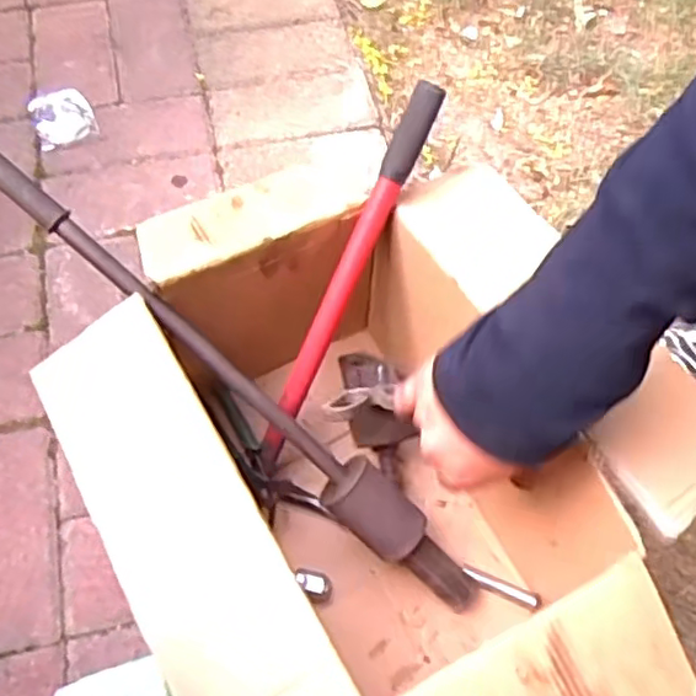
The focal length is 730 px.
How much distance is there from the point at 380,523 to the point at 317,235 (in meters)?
0.229

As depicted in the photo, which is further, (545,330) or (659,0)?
(659,0)

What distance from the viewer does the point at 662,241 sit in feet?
1.140

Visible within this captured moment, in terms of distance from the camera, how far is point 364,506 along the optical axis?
566mm

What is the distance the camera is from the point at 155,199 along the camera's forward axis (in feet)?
2.652

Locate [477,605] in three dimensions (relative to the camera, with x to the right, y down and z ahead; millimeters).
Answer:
(108, 214, 604)

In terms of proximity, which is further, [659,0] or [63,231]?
[659,0]

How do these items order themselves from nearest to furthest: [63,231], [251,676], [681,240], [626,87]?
[681,240] < [251,676] < [63,231] < [626,87]

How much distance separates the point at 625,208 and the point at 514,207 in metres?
0.214

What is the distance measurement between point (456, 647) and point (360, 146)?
0.557 m

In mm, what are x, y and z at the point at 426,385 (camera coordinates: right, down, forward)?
(50, 24, 462)

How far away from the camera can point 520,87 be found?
92.7 centimetres

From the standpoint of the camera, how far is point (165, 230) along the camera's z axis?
0.568 m

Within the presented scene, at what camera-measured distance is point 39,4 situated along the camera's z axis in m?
0.953

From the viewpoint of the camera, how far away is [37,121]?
0.837 meters

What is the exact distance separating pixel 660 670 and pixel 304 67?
771mm

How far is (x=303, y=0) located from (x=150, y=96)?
261 millimetres

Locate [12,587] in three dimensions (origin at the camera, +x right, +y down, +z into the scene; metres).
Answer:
(-0.281, 0.201, 0.609)

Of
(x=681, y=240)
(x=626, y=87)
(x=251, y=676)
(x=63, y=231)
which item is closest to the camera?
(x=681, y=240)

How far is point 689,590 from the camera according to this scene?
2.058 ft

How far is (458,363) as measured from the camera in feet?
1.406

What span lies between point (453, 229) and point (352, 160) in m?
0.331
